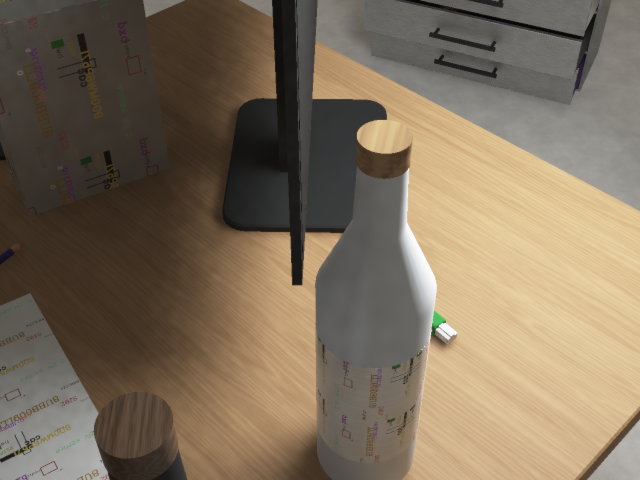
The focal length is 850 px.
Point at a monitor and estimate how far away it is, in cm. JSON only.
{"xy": [267, 166], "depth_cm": 90.0}
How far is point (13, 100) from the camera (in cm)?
77.1
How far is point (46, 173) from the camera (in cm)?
83.6
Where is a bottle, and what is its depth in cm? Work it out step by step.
Position in the image: (373, 321)
Endpoints: (315, 300), (434, 300)
Span in pixels = 434 - 315 = 119 px
Real span ≈ 7.3 cm
Distance from the camera = focal length × real span / span in pixels = 850 × 7.3 / 119 = 52.1 cm
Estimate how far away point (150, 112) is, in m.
0.856
